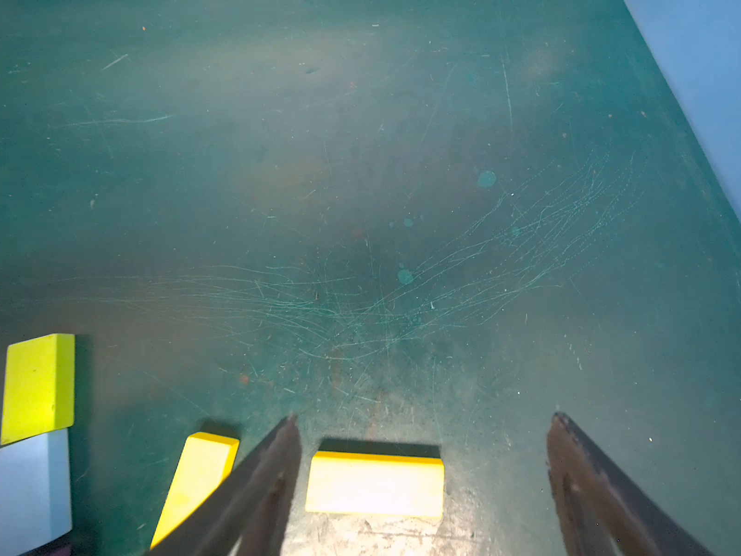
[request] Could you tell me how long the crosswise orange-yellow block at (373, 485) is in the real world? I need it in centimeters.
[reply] 9cm, roughly.
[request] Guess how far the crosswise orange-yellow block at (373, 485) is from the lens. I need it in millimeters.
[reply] Close to 214mm.
